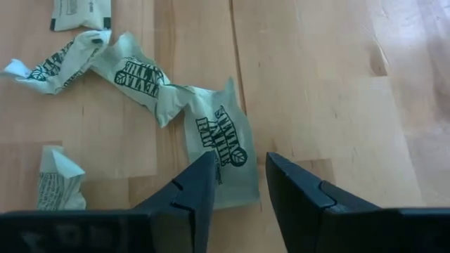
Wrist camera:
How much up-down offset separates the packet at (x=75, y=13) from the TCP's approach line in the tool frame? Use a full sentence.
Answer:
According to the wrist camera, the packet at (x=75, y=13) sits relative to the claw's center line at 6.8 centimetres up.
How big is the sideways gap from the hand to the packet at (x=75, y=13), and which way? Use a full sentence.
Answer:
The left-right offset of the packet at (x=75, y=13) with respect to the end effector is 8.7 centimetres to the left.
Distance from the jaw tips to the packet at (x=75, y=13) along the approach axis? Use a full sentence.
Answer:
Ignoring sideways offset, the packet at (x=75, y=13) is ahead of the fingertips along the gripper's pointing direction by 3.4 centimetres.
